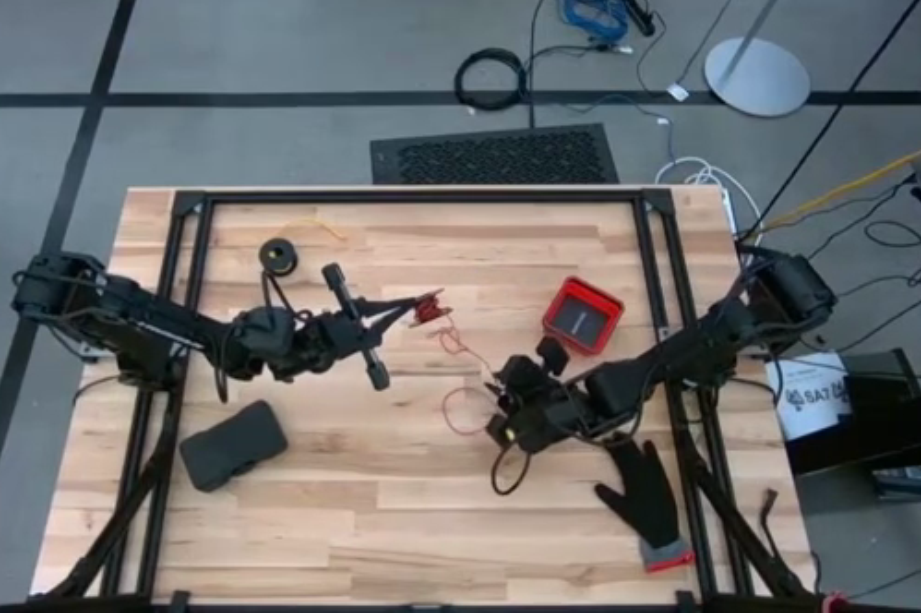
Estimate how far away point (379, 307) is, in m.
0.790
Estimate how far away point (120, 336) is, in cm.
82.9
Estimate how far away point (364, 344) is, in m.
0.786
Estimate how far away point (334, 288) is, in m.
0.770
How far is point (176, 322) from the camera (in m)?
0.733
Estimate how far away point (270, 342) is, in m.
0.704
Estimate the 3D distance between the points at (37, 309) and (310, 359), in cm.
32.2
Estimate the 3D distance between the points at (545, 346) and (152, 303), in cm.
57.1
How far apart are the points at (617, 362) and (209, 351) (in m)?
0.537
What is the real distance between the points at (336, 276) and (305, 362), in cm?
12.4
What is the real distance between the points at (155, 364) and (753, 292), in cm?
84.5
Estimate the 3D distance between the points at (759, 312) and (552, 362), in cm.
29.9
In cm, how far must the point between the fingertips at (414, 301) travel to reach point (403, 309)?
2.0
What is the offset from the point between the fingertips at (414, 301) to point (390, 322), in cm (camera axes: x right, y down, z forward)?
-3.2, 2.7, -1.1
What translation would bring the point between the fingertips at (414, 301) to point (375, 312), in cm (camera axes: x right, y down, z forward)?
-5.2, 1.4, -1.7
